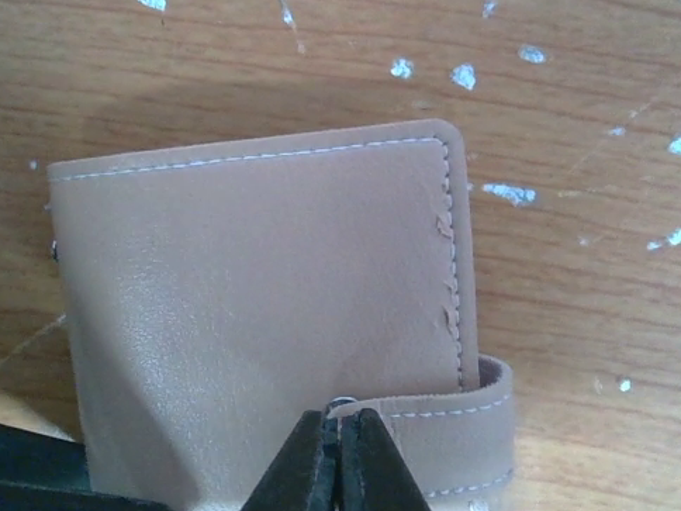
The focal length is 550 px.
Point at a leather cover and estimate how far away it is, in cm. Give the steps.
Pixel: (255, 282)
Opposite edges: (78, 389), (476, 345)
Span in pixels = √((476 − 78)² + (389 − 345)²) = 400 px
True span ≈ 7.3 cm
Distance = focal length × true span ÷ span in pixels = 550 × 7.3 ÷ 400 = 10.0 cm
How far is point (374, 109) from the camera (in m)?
0.110
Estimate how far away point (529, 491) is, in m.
0.119
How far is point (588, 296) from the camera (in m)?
0.113
